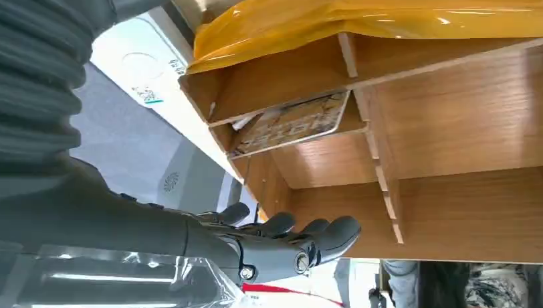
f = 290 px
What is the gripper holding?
Nothing that can be seen.
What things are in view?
A black robotic hand, a wooden shelf unit, a flat patterned piece, yellow-orange plastic, clear plastic and a white item with a label are in view.
Looking at this photo, what's the depth of the patterned card near (293, 122)? (in centimetres)
About 13.5 cm
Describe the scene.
A black robotic hand reaches in from the left beside a wooden shelf unit with several compartments. A flat patterned piece sits in one compartment, and shiny yellow-orange plastic lies along the top of the view. A white item with a label and a grey surface are behind the hand.
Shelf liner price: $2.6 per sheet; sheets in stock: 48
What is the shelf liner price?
The shelf liner costs $2.6 per sheet.
